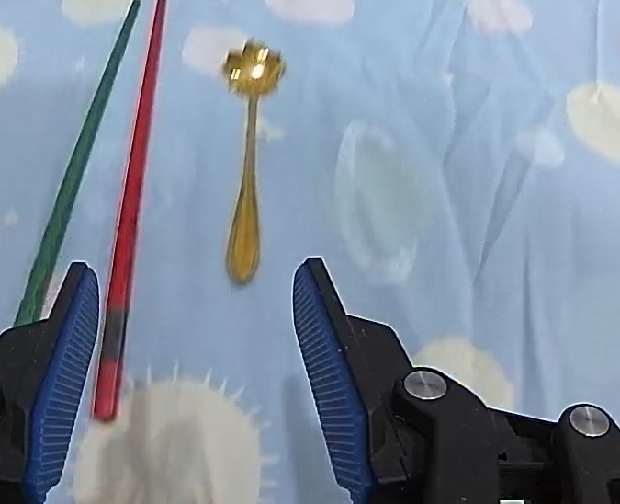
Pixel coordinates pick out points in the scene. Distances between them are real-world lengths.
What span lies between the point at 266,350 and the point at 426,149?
109 millimetres

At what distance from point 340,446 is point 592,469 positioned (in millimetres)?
40

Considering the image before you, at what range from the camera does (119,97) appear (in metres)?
0.248

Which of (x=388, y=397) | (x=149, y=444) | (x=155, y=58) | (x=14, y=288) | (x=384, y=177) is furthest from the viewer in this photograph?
(x=155, y=58)

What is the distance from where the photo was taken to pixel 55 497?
0.160 metres

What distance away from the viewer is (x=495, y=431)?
0.256 feet

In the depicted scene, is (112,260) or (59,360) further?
(112,260)

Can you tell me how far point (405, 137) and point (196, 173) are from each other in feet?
0.298

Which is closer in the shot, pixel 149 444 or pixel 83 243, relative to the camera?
pixel 149 444

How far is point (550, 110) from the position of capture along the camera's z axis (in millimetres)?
251

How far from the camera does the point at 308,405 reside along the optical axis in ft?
0.607

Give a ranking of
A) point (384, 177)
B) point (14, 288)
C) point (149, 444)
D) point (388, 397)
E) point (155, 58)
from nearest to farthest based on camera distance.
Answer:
point (388, 397) < point (149, 444) < point (14, 288) < point (384, 177) < point (155, 58)

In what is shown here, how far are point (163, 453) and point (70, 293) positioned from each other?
0.290 ft

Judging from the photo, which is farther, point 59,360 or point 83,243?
point 83,243

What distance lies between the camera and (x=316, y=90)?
256mm

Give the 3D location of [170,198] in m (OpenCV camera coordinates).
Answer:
(-0.055, -0.021, 0.222)

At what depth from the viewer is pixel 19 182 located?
22.1 centimetres

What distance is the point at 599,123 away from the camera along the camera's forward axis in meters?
0.247

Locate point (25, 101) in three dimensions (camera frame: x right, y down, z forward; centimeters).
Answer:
(-13.7, -7.0, 24.4)

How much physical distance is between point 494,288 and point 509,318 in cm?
1.3

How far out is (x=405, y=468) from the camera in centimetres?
7.6

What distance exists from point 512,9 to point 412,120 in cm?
11.6

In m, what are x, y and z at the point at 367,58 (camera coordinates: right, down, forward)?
(0.030, -0.093, 0.269)
